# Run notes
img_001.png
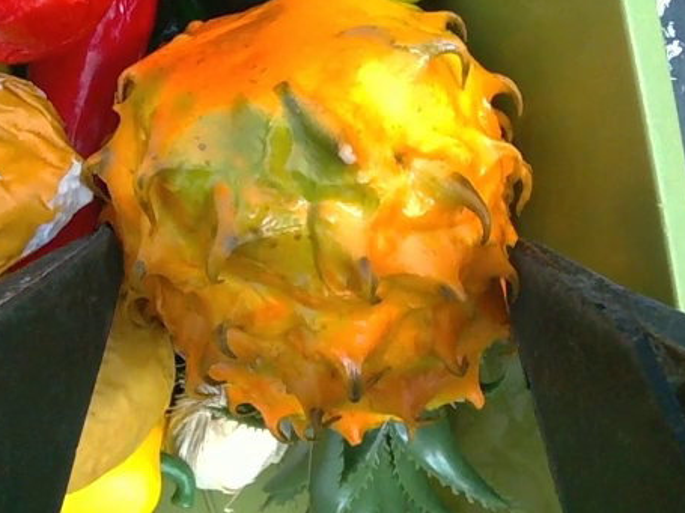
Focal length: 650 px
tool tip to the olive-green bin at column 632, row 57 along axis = 1 centimeter
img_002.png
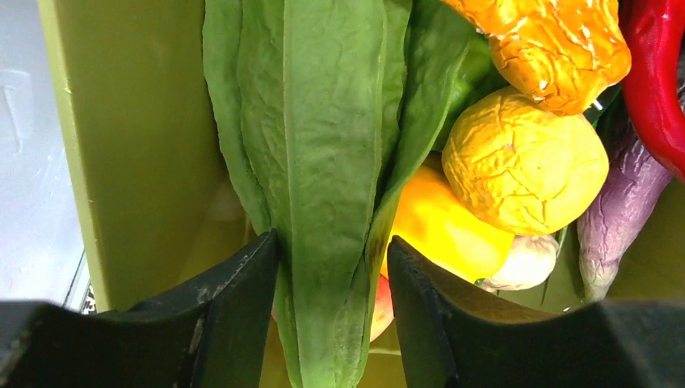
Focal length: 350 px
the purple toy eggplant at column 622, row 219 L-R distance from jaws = right 16 centimeters
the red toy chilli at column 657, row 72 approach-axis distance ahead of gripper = 4 centimeters
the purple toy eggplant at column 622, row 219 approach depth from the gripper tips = 3 centimeters
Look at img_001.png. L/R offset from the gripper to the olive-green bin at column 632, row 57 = right 6 centimeters
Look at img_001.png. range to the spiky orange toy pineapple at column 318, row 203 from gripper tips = 4 centimeters
